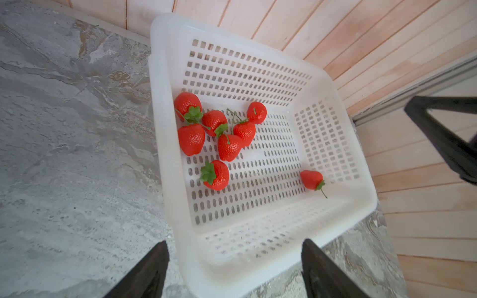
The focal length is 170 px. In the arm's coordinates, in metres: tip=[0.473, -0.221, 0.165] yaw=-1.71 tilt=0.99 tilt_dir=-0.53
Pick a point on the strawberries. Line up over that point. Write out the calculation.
Strawberries: pixel (215, 123)
Where the gripper would land: (177, 238)
Offset right in the picture ≈ 0.026 m
Offset up in the picture ≈ 0.144 m
Picture right, in the arm's axes = (cos(yaw), sin(yaw)) = (cos(-1.71), sin(-1.71)) = (-0.139, -0.990)
Picture up, in the arm's axes = (-sin(yaw), cos(yaw)) = (0.990, -0.139)
Move = offset right × picture right + offset up × picture up = 0.026 × (-0.139, -0.990) + 0.144 × (0.990, -0.139) = (0.139, -0.046) m
New position = tip + move = (0.473, -0.221) + (0.139, -0.046) = (0.612, -0.267) m
Length of the move = √(0.139² + (-0.046)²) = 0.146 m
Lined up before moving (within 0.02 m)? 0.146 ≥ 0.02, so no
